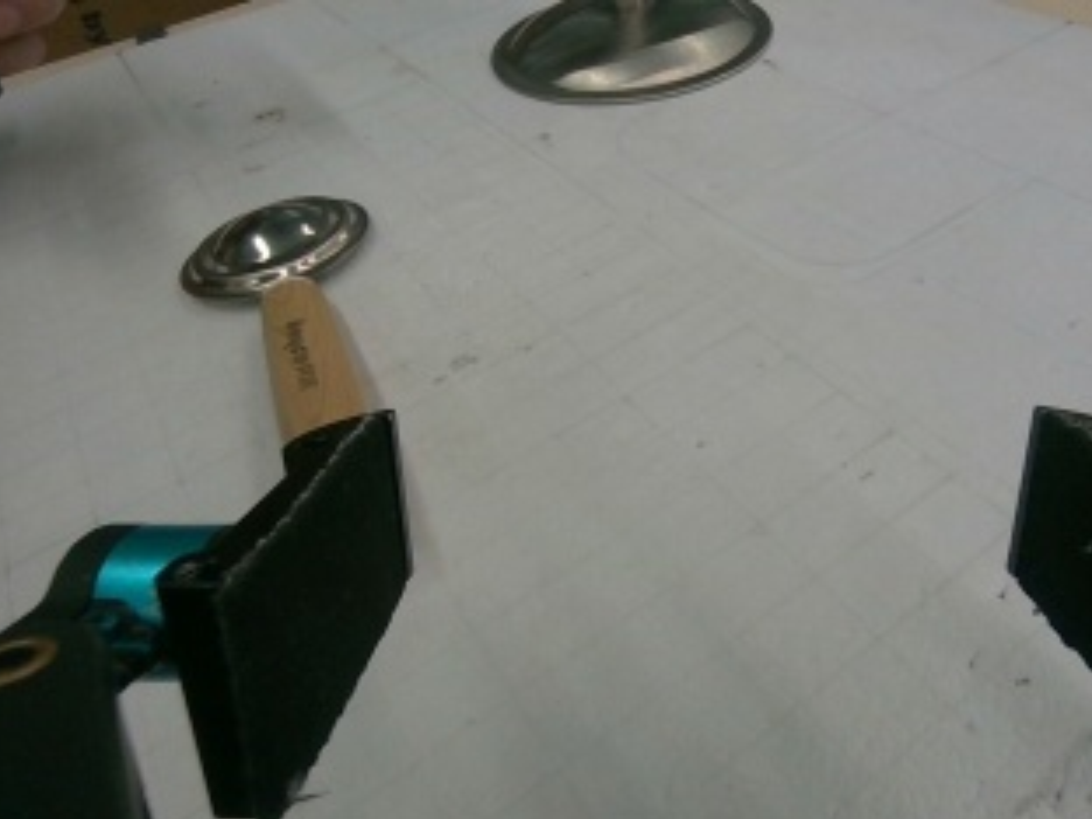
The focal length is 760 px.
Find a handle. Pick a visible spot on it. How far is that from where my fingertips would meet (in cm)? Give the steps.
Where the fingertips would meet: pixel (689, 463), depth ≈ 11.2 cm
Handle: pixel (309, 369), depth ≈ 21.3 cm
Forward = object depth − fingertip depth = 21.3 − 11.2 = 10.1 cm
Right of the fingertips ≈ -9.8 cm
Down from the fingertips ≈ -2.1 cm
Total distance = √(forward² + right² + down²) = √(10.1² + (-9.8)² + (-2.1)²) = 14.2 cm
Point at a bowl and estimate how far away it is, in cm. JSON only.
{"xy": [271, 246], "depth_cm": 29.0}
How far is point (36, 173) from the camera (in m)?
0.375
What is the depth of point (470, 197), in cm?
31.3
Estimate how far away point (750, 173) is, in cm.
30.3
